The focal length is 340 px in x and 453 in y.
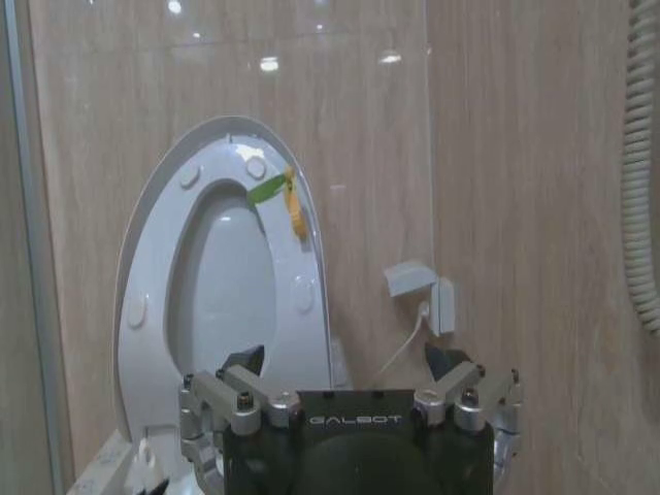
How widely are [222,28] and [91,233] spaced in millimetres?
566

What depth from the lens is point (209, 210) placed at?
65.2cm

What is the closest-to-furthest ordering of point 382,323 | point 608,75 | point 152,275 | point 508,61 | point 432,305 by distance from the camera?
1. point 608,75
2. point 508,61
3. point 152,275
4. point 432,305
5. point 382,323

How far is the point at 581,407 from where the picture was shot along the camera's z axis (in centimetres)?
40.0

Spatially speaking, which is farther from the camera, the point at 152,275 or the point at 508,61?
the point at 152,275

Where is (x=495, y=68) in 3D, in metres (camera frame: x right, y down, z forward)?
(0.283, -0.232, 0.568)

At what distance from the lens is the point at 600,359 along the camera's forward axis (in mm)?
368

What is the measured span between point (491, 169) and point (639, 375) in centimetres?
33.9

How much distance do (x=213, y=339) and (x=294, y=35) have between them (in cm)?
63.6

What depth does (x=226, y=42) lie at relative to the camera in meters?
0.901

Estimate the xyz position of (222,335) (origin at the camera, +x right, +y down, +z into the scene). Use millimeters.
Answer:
(-212, 126, 647)

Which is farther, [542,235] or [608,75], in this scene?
[542,235]

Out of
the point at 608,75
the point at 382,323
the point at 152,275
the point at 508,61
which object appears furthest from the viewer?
the point at 382,323

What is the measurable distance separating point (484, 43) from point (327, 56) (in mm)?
437

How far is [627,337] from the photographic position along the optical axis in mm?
334

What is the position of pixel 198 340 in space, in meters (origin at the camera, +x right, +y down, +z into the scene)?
(-0.255, 0.133, 0.639)

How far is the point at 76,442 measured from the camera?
956 mm

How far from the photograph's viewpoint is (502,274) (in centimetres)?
57.1

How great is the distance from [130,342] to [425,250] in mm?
734

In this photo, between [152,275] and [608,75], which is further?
[152,275]

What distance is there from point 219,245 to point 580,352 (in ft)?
1.949

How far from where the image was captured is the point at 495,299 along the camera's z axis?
1.982ft

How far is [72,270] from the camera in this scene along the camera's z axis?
94.0cm
